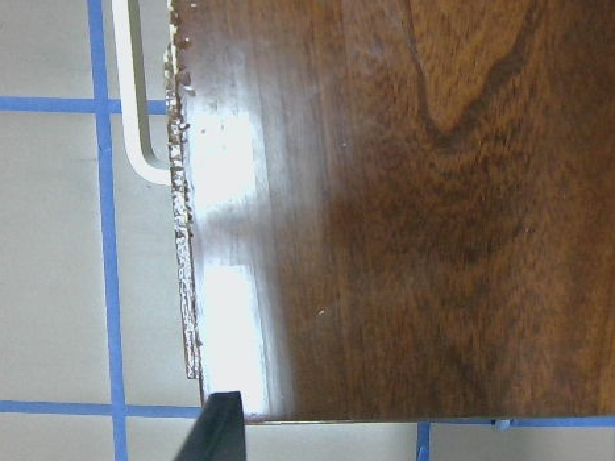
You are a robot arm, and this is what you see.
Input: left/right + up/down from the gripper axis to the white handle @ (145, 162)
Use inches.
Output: Go 4.8 in to the left and 2.0 in up.
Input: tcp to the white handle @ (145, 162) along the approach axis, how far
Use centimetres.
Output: Estimated 13.0 cm.
